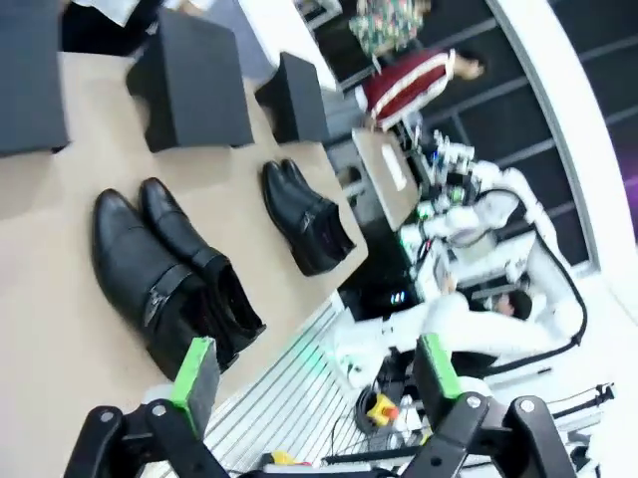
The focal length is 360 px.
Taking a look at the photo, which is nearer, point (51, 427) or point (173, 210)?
point (51, 427)

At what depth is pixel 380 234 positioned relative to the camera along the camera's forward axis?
2173mm

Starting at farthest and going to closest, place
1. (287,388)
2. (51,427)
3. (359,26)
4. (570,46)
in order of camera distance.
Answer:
(570,46) → (359,26) → (287,388) → (51,427)

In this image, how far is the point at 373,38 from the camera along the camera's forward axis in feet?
8.740

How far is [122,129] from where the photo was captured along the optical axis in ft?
1.579

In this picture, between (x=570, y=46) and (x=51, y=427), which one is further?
(x=570, y=46)

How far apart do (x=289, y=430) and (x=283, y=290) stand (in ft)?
1.143

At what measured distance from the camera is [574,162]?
11.099ft

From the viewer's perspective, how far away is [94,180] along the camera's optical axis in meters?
0.417

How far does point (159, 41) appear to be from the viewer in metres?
0.463

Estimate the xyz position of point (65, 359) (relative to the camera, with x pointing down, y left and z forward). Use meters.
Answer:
(0.126, 0.276, 0.311)

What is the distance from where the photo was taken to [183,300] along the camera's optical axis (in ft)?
1.293

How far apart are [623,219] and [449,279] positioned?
2.770 metres

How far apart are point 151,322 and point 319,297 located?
486 mm

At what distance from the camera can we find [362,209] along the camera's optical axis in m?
2.180

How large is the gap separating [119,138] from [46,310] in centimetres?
28.2

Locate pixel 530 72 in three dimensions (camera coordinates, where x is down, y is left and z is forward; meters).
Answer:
(-2.067, -2.546, 3.457)

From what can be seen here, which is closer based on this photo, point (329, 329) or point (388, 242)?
point (329, 329)

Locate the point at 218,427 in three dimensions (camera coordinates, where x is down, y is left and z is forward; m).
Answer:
(0.349, 0.190, 0.611)

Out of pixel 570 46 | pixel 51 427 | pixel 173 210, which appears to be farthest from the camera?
pixel 570 46

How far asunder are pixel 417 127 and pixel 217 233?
4238mm

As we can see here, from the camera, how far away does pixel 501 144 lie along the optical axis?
400.8 cm

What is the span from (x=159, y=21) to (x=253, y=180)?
38.4 centimetres
